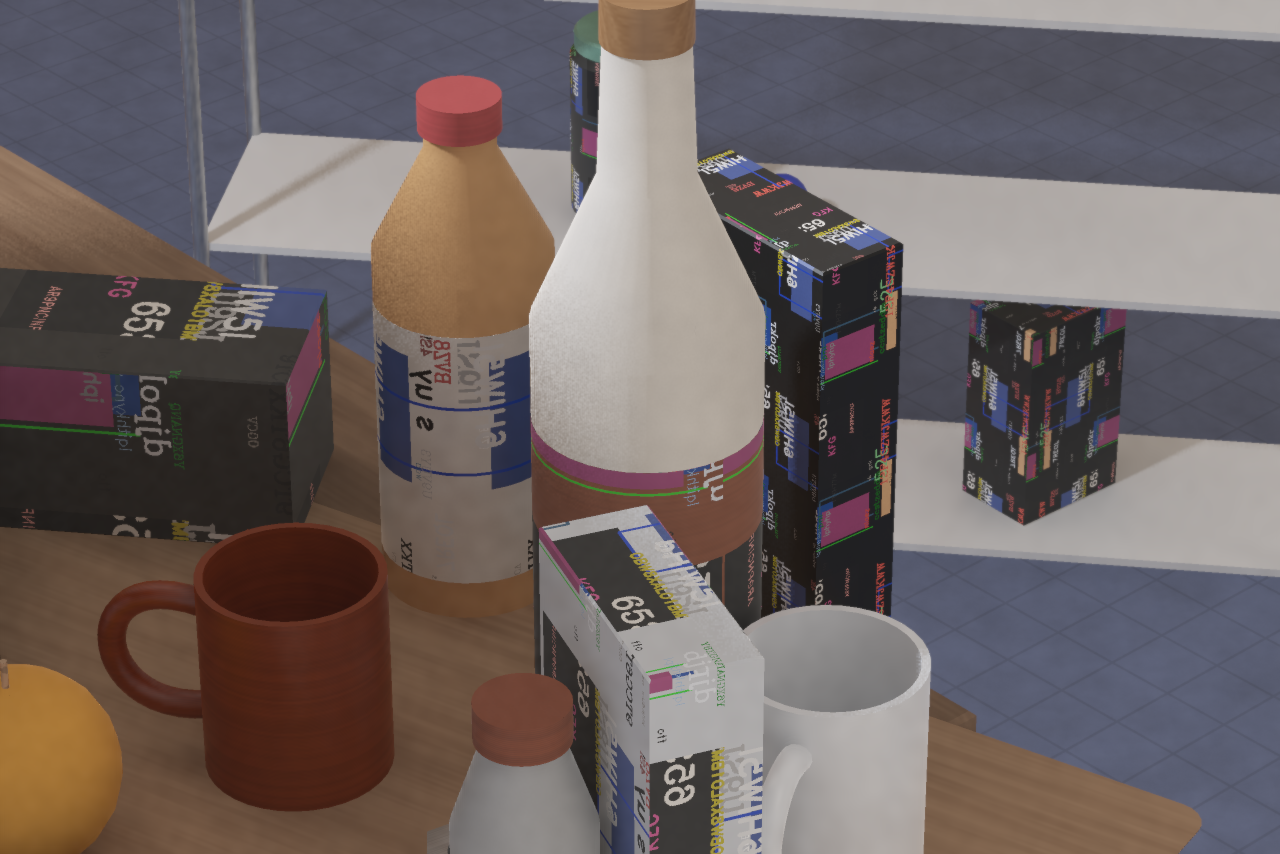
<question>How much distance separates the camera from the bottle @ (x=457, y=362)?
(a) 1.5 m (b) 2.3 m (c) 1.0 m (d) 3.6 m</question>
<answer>a</answer>
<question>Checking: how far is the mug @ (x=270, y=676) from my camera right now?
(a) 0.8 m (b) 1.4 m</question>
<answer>b</answer>
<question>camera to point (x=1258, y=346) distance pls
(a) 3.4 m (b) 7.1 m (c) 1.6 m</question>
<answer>a</answer>
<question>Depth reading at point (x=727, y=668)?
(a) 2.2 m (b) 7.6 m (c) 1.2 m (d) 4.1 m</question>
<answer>c</answer>
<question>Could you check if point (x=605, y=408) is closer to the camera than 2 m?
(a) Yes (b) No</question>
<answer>a</answer>
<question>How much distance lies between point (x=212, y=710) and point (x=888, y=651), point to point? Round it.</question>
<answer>0.2 m.</answer>
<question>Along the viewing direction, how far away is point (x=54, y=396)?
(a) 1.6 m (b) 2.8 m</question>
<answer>a</answer>
